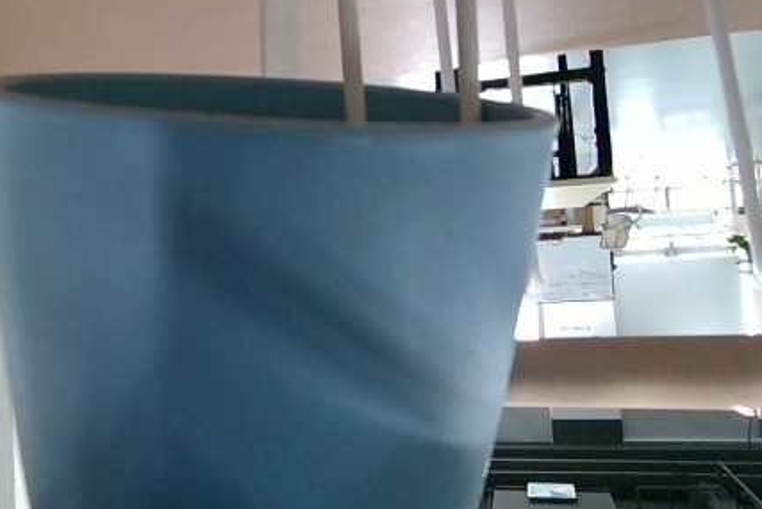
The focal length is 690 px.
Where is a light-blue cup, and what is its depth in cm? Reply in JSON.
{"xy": [261, 292], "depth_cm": 7.2}
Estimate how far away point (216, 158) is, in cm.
6.8
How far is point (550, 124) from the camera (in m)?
0.083
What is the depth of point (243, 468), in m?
0.078
